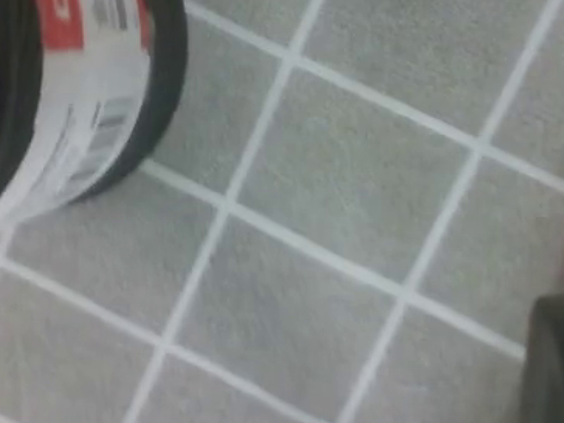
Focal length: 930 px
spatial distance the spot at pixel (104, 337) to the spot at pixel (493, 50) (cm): 12.0
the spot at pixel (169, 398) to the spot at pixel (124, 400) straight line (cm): 1.2
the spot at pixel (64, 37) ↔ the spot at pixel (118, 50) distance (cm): 2.6
